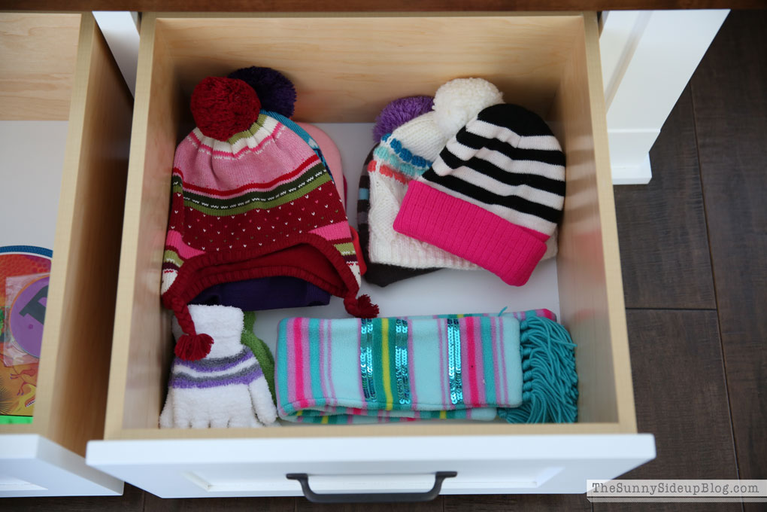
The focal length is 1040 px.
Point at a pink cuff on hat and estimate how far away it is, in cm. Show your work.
Location: (471, 233)
Edges: (404, 202), (537, 263)
Size in pixels = sqrt((537 - 404)^2 + (263 - 202)^2) = 146 px
Physical size: about 20.2 cm
Distance from the camera = focal length * physical size / size in pixels = 1040 * 20.2 / 146 = 143.9 cm
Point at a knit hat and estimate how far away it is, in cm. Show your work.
Location: (250, 208)
Edges: (215, 77), (268, 275)
Size in pixels = sqrt((268 - 215)^2 + (275 - 77)^2) = 205 px
Physical size: about 28.4 cm
Distance from the camera = focal length * physical size / size in pixels = 1040 * 28.4 / 205 = 144.1 cm
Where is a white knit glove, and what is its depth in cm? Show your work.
Location: (218, 378)
Edges: (218, 306), (218, 427)
Size in pixels = 427 - 306 = 121 px
Physical size: about 16.2 cm
Distance from the camera = focal length * physical size / size in pixels = 1040 * 16.2 / 121 = 139.2 cm
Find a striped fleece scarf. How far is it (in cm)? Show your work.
Location: (426, 367)
Edges: (277, 370), (574, 367)
Size in pixels = sqrt((574 - 277)^2 + (370 - 367)^2) = 297 px
Physical size: about 40.1 cm
Distance from the camera = focal length * physical size / size in pixels = 1040 * 40.1 / 297 = 140.4 cm
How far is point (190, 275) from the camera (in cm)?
140.7
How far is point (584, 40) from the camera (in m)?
1.336
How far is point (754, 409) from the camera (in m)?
1.605
